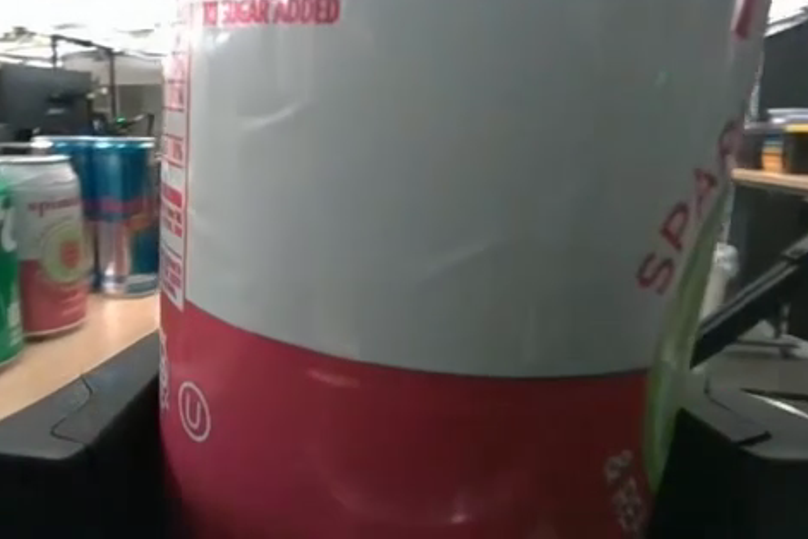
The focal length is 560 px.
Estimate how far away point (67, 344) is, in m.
0.37
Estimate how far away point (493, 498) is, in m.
0.05
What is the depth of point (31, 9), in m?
4.42
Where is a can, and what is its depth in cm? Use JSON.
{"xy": [458, 179], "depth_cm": 4.9}
